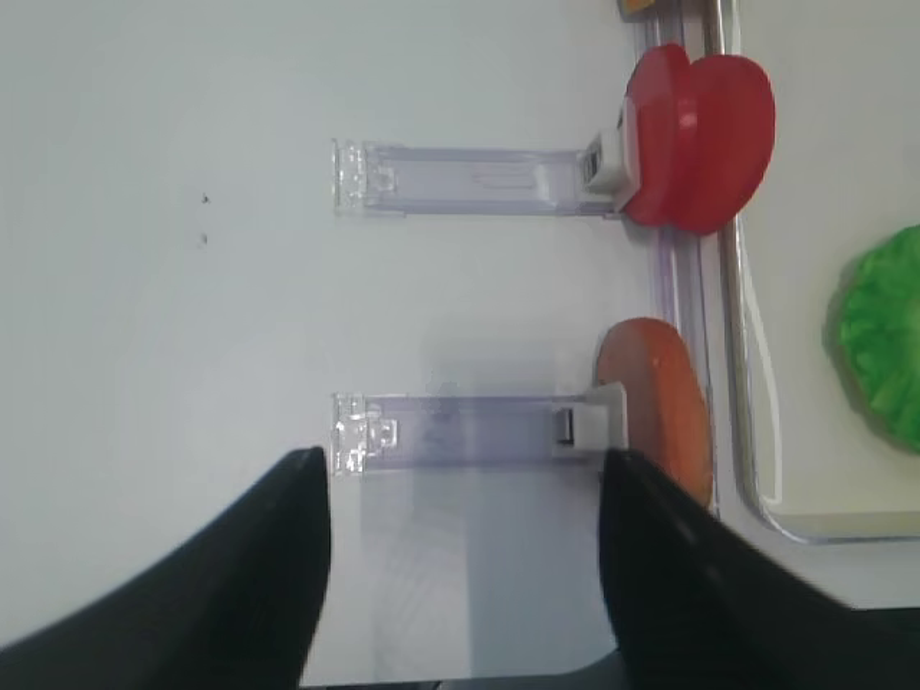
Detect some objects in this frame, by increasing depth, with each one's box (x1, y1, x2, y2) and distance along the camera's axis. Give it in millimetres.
1. orange oval object: [597, 318, 713, 506], 257 mm
2. red heart-shaped object: [625, 45, 775, 234], 306 mm
3. clear plastic slider: [331, 384, 627, 476], 339 mm
4. clear plastic slider: [332, 98, 641, 216], 342 mm
5. green round object: [838, 226, 920, 453], 356 mm
6. white tray: [735, 0, 920, 540], 388 mm

